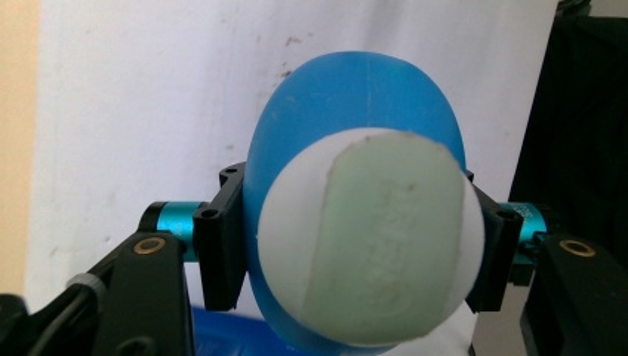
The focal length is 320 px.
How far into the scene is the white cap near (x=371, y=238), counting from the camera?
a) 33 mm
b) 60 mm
b
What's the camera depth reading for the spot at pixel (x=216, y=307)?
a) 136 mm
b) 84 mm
b
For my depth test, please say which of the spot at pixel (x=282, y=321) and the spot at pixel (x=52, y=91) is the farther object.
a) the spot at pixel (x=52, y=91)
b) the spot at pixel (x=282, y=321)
a
